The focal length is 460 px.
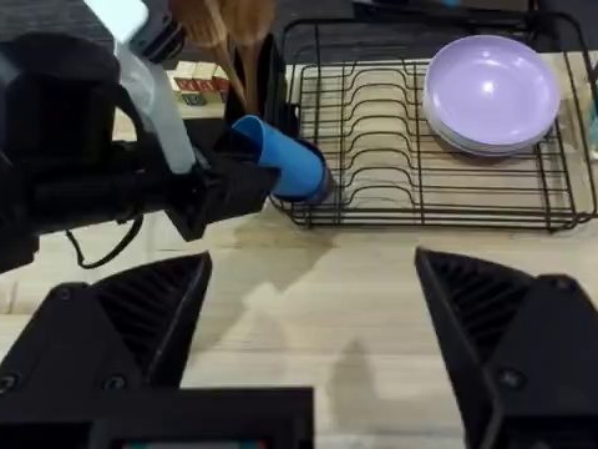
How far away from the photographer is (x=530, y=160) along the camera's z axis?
2.046ft

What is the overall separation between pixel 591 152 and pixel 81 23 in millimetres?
2102

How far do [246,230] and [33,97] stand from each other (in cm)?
39.5

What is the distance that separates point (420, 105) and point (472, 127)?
11.4 cm

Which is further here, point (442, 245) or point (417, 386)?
point (442, 245)

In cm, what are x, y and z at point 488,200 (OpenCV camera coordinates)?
(25.6, -3.3, 60.9)

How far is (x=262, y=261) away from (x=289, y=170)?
18.1 centimetres

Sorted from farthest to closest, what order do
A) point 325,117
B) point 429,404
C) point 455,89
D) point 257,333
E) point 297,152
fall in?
point 325,117, point 455,89, point 257,333, point 429,404, point 297,152

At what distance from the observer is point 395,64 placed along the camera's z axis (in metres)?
0.710

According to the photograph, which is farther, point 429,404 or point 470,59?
point 470,59

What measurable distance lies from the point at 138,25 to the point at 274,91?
0.356m

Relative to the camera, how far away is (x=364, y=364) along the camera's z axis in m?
0.551

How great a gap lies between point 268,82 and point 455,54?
266mm

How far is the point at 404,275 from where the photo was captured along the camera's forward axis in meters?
0.586

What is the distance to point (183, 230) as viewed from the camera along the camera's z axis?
0.369 metres

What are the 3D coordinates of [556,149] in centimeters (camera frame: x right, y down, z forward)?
(35.6, -10.5, 62.2)

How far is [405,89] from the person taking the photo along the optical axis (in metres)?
0.691

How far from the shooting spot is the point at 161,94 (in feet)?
0.908

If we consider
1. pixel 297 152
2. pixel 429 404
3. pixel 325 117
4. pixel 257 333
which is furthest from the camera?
pixel 325 117

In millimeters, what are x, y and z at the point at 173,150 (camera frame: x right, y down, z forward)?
(-86, -51, 315)

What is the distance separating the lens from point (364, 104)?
0.689 metres

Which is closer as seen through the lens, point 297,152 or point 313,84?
point 297,152

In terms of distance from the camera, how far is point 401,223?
0.610m
